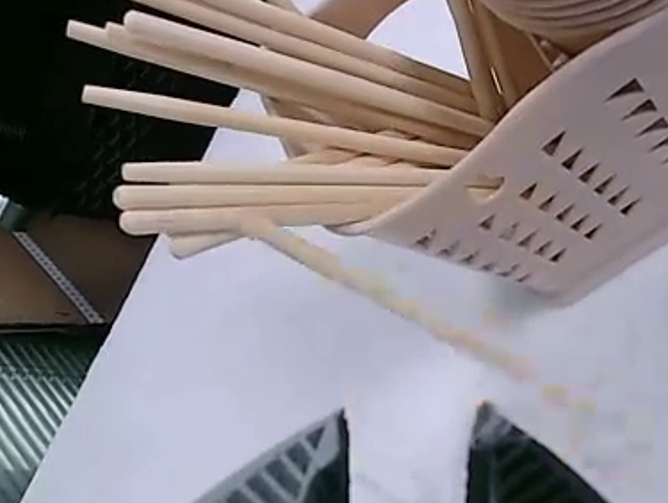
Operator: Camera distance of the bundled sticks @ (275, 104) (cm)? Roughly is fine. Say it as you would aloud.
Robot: twenty-four centimetres
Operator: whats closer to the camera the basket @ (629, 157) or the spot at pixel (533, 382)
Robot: the basket @ (629, 157)
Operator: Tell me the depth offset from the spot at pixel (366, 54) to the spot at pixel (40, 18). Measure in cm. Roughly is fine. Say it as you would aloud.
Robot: thirty-six centimetres
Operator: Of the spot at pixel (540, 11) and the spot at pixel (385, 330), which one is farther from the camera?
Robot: the spot at pixel (385, 330)
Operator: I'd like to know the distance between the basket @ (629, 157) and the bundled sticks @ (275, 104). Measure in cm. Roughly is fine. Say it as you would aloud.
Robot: eleven centimetres
